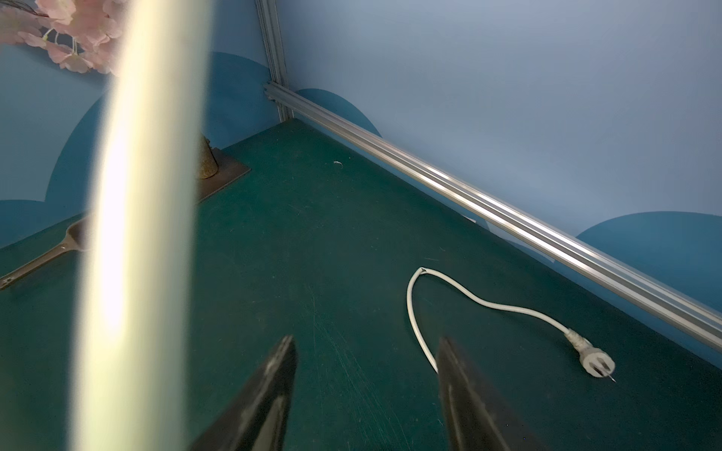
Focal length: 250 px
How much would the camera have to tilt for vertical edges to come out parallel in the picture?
48°
